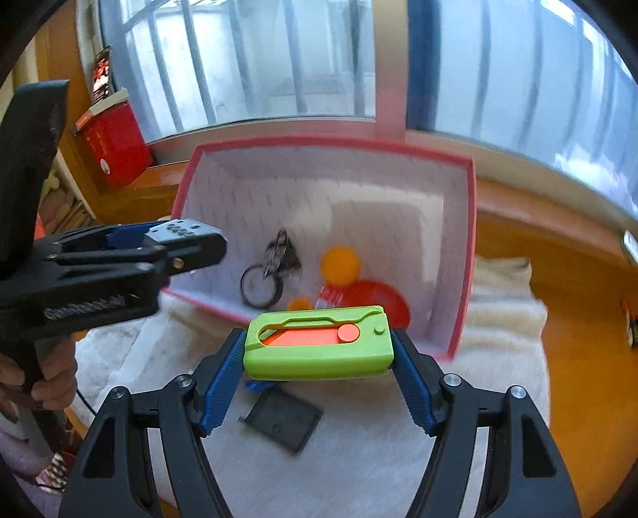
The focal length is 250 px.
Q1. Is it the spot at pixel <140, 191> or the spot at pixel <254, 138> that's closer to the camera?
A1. spot at pixel <254, 138>

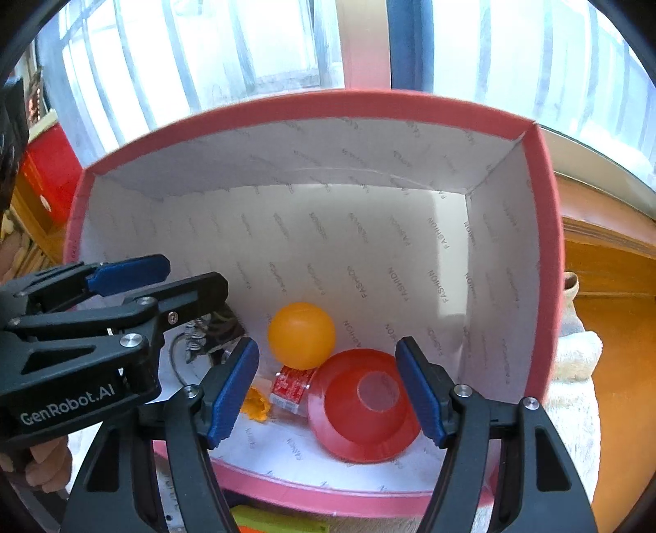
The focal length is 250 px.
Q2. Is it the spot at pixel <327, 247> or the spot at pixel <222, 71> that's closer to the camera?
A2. spot at pixel <327, 247>

